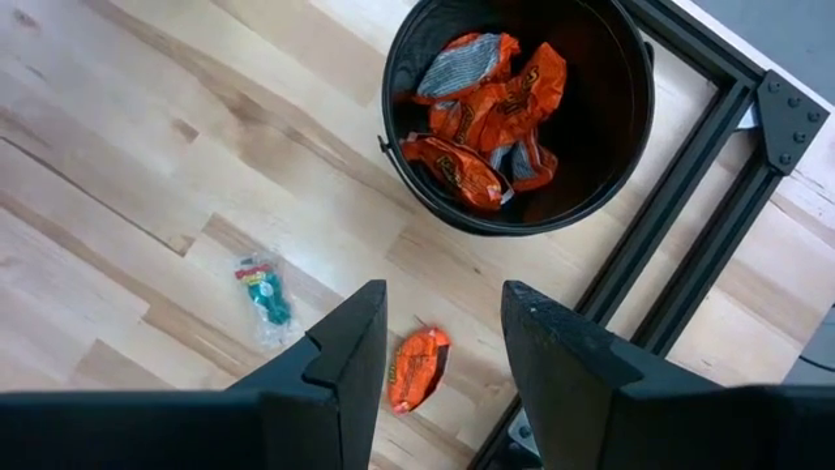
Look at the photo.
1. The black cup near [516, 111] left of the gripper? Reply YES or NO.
NO
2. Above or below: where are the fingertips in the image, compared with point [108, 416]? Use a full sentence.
The fingertips appear above point [108, 416] in the image.
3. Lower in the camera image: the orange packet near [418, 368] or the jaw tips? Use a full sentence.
In the camera image, the orange packet near [418, 368] appears lower than the jaw tips.
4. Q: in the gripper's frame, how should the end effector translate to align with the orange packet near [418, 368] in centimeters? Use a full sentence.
In its own frame, the gripper should go toward the orange packet near [418, 368] by 0.8 centimeters to the left and 15.5 centimeters down.
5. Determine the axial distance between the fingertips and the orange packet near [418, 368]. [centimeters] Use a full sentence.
For the fingertips to be even with the orange packet near [418, 368], the arm must advance 17.1 centimeters.
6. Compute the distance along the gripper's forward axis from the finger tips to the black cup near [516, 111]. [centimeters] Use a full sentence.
Ignoring sideways offset, the black cup near [516, 111] is ahead of the fingertips along the gripper's pointing direction by 19.9 centimeters.
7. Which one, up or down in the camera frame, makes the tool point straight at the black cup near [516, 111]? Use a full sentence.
Seen from the hand camera, aiming at the black cup near [516, 111] calls for a shift up.
